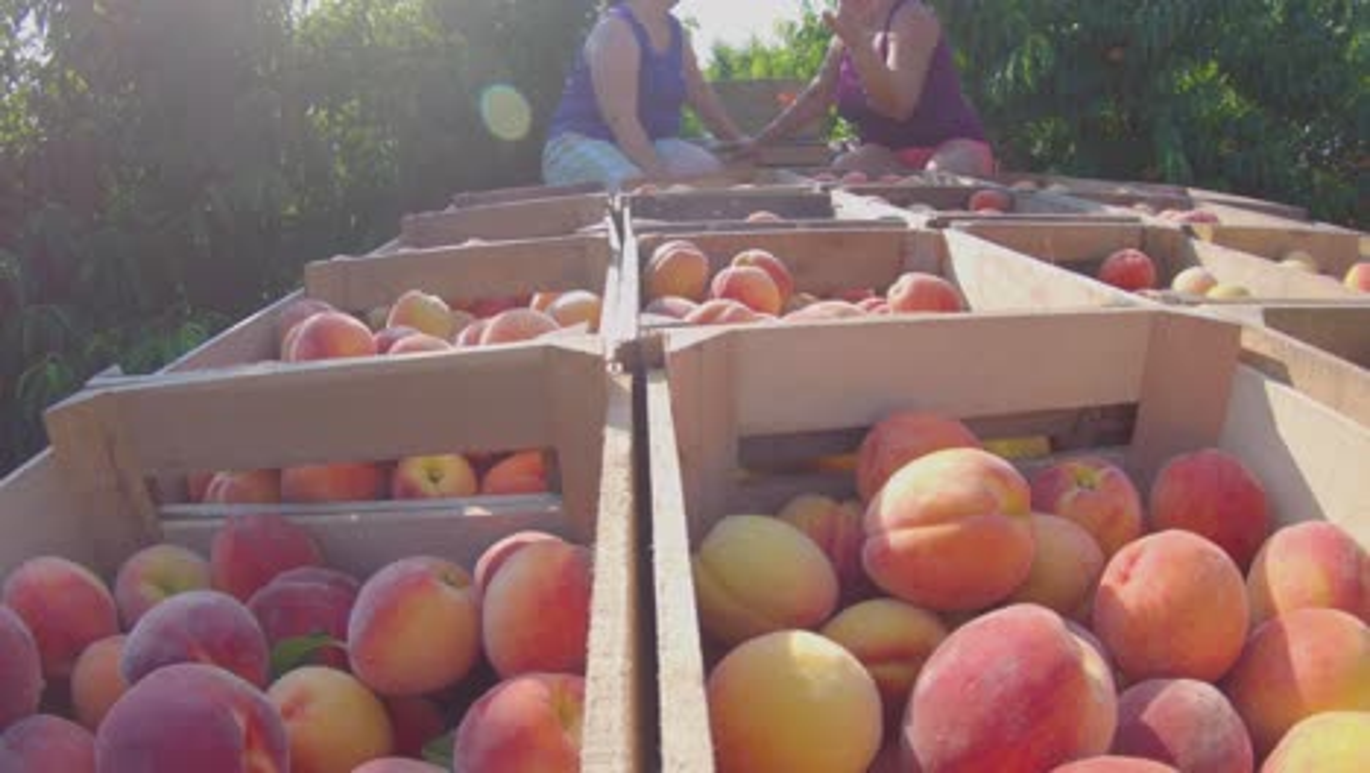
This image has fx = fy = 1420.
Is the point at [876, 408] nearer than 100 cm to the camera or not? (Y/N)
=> Y
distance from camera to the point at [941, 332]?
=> The depth is 74.6 cm.
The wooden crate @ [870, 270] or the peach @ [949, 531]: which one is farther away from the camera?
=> Probably the wooden crate.
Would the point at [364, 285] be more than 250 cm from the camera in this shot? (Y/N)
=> N
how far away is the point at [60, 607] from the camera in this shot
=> 70.5 cm from the camera.
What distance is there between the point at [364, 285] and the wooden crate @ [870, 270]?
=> roughly 39.2 cm
